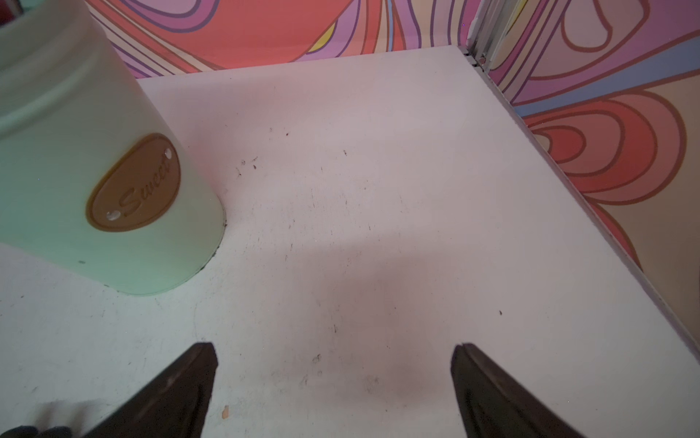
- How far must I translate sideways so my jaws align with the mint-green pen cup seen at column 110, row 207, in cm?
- Something like 12.1 cm to the left.
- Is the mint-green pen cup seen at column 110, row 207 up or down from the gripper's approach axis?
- Move up.
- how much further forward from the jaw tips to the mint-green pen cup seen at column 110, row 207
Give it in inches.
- About 2.1 in.
